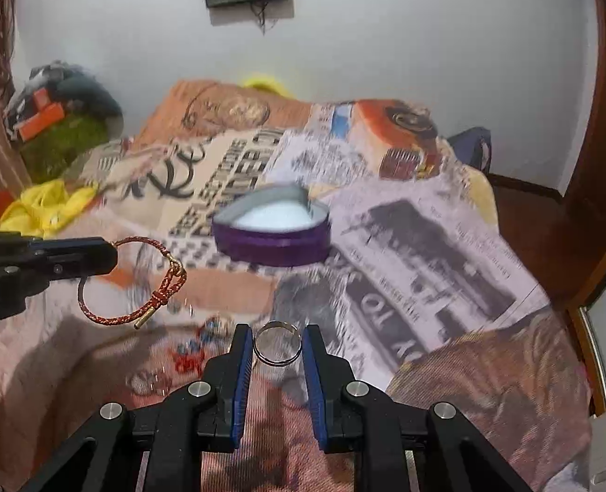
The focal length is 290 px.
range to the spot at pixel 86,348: 146 mm
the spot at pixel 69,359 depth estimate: 138 mm
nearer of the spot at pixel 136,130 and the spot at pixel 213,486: the spot at pixel 213,486
